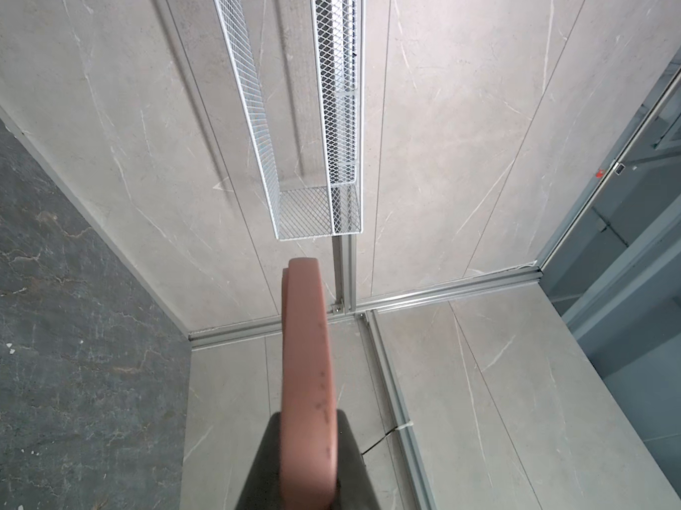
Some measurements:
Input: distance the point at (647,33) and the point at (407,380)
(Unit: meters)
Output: 0.71 m
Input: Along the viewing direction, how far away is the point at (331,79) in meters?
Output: 0.42 m
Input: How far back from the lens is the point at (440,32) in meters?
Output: 0.44 m
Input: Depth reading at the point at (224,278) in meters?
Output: 0.72 m
